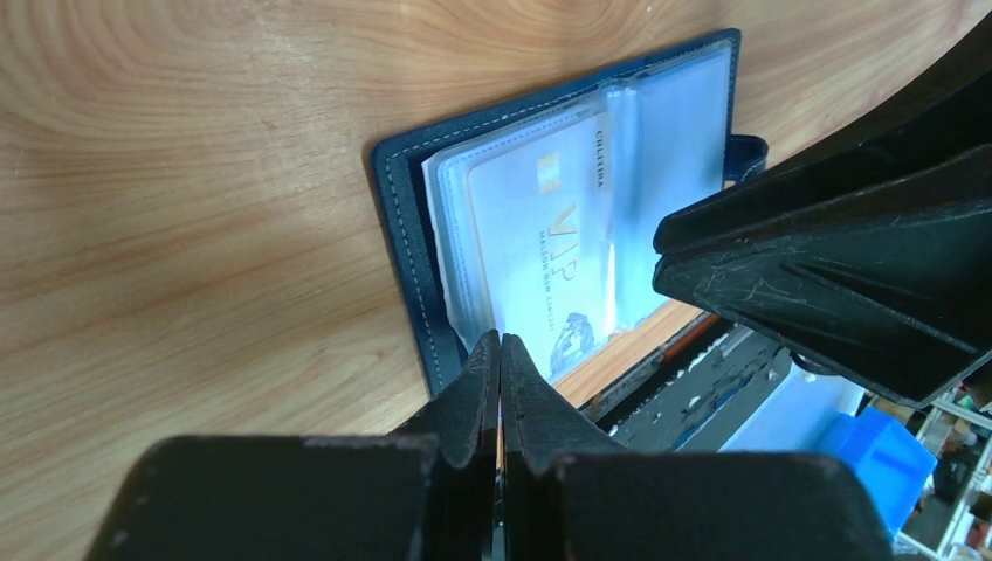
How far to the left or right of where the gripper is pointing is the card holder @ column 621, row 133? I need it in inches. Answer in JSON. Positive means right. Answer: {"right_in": 1.5}
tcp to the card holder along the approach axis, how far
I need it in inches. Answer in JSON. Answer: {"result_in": 2.2}
